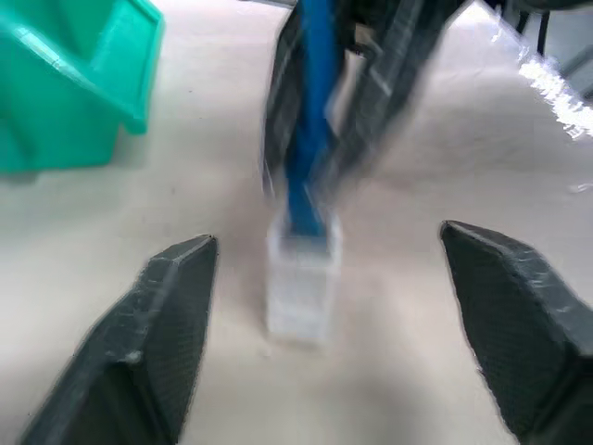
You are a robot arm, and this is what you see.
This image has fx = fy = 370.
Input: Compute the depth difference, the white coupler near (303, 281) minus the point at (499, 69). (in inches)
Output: -5.6 inches
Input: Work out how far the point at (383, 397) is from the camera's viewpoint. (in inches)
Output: 3.9 inches
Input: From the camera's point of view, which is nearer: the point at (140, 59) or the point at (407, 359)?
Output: the point at (407, 359)
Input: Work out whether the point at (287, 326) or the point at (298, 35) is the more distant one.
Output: the point at (287, 326)
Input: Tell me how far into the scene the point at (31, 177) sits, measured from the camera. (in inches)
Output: 6.4 inches
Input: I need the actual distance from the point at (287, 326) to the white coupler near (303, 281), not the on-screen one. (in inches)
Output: 0.7 inches
